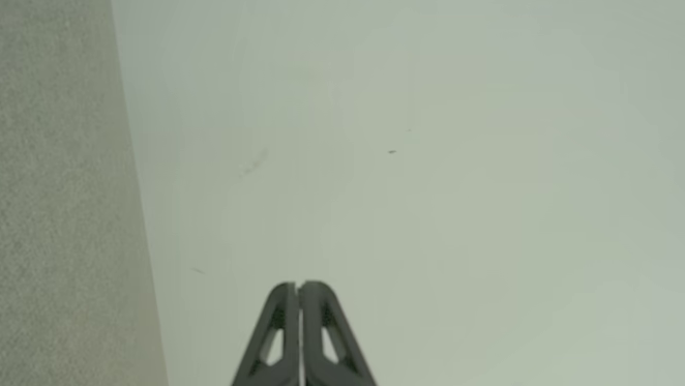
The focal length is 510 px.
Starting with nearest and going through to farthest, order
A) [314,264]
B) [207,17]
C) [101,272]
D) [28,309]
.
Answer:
[28,309] → [101,272] → [207,17] → [314,264]

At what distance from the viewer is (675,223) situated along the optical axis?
0.71 metres

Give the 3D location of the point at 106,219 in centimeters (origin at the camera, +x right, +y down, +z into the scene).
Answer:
(-13.4, 1.5, 27.6)

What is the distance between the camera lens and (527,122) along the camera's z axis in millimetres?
639

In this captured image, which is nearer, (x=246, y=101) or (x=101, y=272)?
(x=101, y=272)

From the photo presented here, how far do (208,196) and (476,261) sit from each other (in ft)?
1.22

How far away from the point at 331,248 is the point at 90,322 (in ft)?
1.47

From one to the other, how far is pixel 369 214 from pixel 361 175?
0.06 metres

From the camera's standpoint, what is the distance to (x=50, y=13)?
21.8cm

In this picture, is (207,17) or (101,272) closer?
(101,272)

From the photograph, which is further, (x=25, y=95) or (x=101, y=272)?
(x=101, y=272)

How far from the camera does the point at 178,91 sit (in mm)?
584

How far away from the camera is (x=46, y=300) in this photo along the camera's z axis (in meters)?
0.21

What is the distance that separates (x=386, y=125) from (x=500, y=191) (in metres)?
0.17

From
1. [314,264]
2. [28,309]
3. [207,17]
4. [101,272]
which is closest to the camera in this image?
[28,309]

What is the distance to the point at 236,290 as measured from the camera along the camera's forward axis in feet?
2.28

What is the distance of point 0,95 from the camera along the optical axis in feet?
0.59

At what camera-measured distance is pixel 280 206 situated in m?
0.65

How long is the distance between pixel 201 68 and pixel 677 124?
56.6 cm

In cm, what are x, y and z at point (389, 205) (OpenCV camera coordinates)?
(6.0, 1.7, 66.7)

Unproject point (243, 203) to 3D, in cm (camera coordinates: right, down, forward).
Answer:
(-12.7, 1.3, 64.6)

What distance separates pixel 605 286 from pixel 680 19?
13.79 inches

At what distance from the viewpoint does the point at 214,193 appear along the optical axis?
0.64 m
